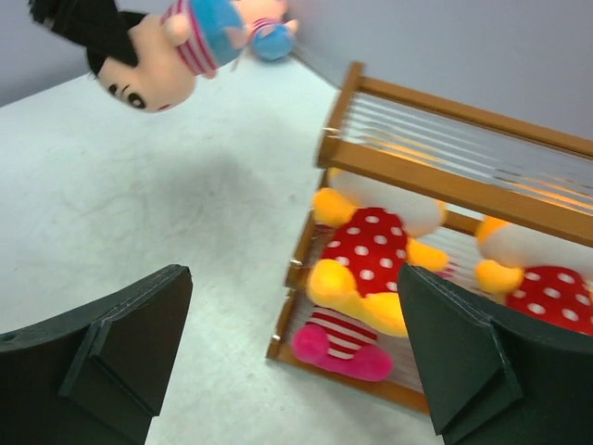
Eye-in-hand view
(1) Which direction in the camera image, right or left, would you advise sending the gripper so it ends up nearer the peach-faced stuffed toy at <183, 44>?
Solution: left
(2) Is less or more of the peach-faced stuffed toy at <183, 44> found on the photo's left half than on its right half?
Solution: more
